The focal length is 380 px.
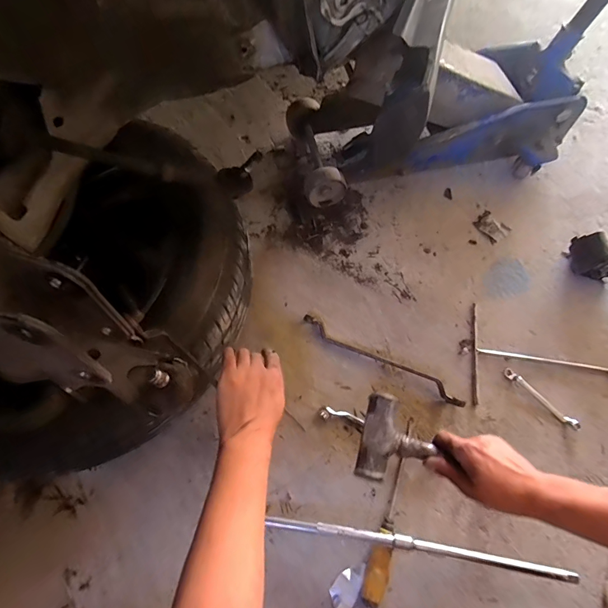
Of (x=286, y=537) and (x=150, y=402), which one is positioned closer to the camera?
(x=150, y=402)

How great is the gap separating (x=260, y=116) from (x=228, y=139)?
0.102 metres

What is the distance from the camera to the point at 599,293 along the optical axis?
72.7 cm

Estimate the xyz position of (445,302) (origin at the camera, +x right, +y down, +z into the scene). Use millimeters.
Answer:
(272, -3, 720)

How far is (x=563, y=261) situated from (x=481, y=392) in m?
0.340

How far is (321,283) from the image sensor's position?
73.3 centimetres

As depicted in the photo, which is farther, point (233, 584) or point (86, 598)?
point (86, 598)

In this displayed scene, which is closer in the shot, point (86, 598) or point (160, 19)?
point (160, 19)

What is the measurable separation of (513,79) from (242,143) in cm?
60.5

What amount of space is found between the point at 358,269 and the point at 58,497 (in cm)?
62.5

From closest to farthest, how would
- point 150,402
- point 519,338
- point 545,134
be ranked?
1. point 150,402
2. point 519,338
3. point 545,134

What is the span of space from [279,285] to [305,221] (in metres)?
0.160

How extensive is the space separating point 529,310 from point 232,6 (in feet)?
2.226

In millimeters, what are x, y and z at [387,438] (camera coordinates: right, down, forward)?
(108, 173, 484)

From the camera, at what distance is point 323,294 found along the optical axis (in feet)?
2.368

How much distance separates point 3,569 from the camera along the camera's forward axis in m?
0.530

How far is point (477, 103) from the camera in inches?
27.82

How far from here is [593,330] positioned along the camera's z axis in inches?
27.39

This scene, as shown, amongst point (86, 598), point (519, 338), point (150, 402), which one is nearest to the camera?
point (150, 402)

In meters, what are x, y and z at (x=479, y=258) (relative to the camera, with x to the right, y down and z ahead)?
(0.355, -0.091, 0.760)

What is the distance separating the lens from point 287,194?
2.687ft

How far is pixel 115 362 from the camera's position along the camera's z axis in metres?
0.346

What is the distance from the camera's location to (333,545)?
0.544 m
